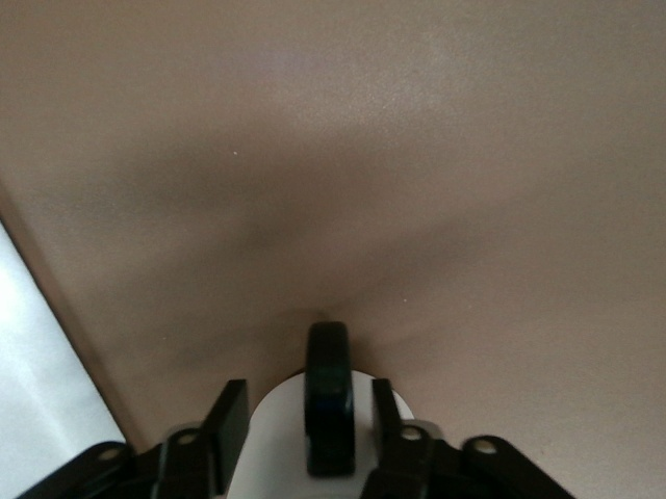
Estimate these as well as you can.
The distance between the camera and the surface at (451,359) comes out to 20.1 cm.
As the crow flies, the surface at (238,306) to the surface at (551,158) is 15.7 cm.
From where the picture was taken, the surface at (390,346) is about 19.9 cm away.
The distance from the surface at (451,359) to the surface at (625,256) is 9.5 cm.
